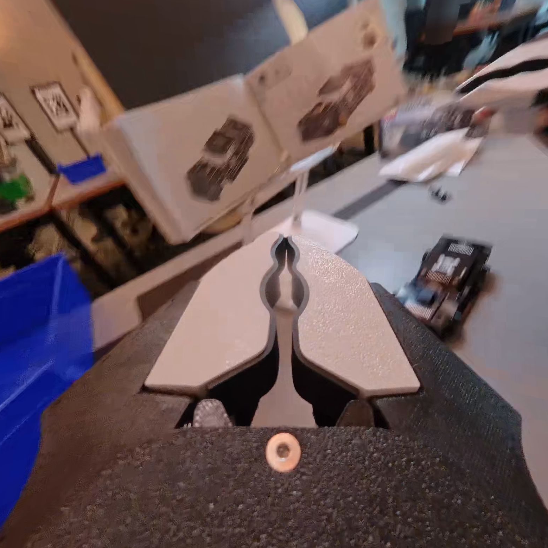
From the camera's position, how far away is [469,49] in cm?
256.8

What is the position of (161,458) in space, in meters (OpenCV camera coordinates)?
(-0.019, 0.031, 0.051)

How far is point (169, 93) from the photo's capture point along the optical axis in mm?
297

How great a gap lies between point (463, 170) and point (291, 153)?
435 mm

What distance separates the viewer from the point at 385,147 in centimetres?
68.9

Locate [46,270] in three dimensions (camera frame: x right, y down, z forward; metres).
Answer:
(-0.407, -0.011, 0.536)

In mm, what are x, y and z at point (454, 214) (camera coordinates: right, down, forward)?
(317, -108, 471)

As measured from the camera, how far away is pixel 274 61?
32.2 cm

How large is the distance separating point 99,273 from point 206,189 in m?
1.942

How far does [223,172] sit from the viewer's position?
32.2 centimetres

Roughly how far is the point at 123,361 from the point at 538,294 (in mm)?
427

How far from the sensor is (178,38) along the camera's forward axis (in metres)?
0.299

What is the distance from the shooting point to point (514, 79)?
0.220 m

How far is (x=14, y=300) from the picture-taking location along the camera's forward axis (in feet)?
1.757

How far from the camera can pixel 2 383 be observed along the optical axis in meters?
0.473

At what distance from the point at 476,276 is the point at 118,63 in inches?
17.81
